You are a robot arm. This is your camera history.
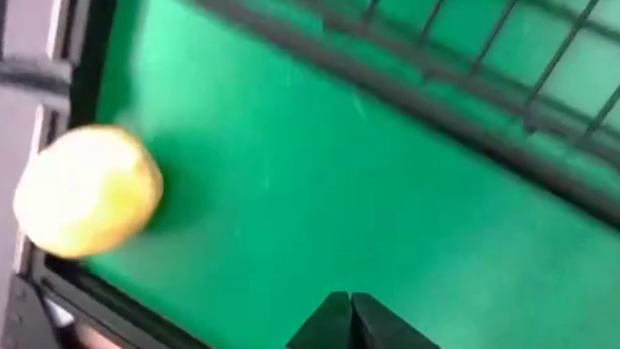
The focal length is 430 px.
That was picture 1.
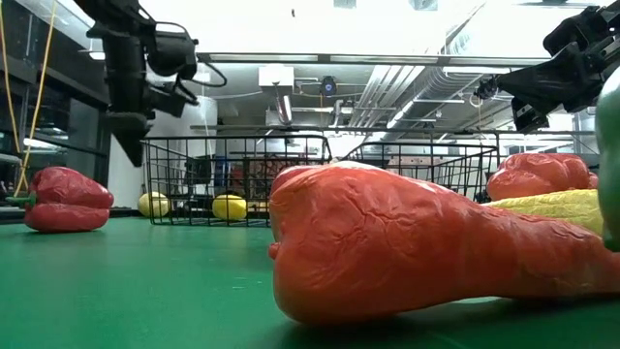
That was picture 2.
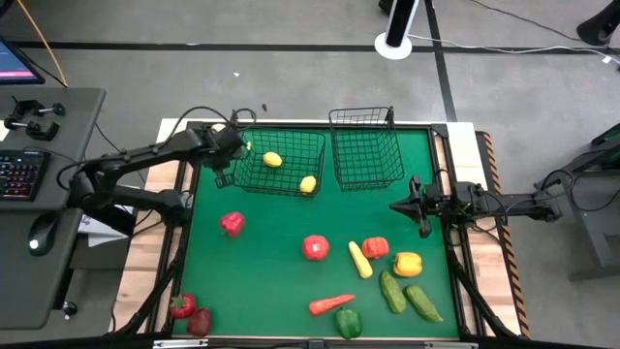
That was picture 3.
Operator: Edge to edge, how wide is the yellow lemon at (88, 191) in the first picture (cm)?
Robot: roughly 7.5cm
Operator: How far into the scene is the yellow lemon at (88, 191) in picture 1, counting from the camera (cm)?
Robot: roughly 20.1cm
